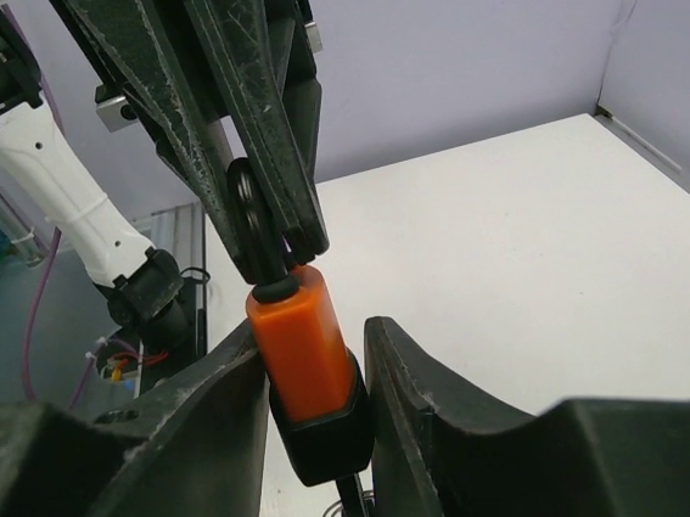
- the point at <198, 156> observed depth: 104 mm
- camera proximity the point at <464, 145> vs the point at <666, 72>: the point at <666, 72>
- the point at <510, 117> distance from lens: 873 mm
